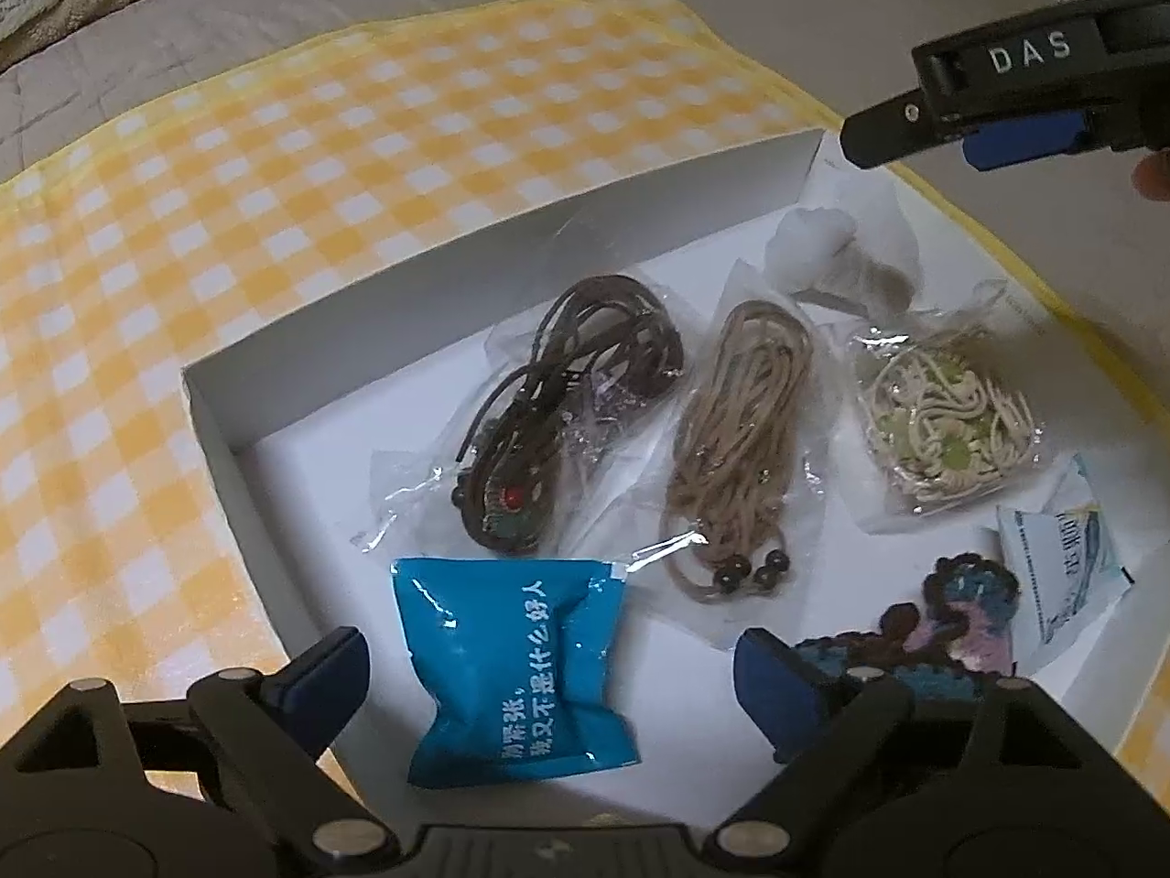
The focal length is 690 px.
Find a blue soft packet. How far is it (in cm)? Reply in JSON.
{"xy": [509, 644], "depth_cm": 17.3}
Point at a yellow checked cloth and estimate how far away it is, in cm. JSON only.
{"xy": [21, 532], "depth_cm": 20.5}
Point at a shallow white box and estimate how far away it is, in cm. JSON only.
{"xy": [372, 367], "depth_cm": 23.7}
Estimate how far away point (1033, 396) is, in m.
0.25
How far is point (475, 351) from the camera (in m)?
0.25
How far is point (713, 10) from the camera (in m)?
0.45
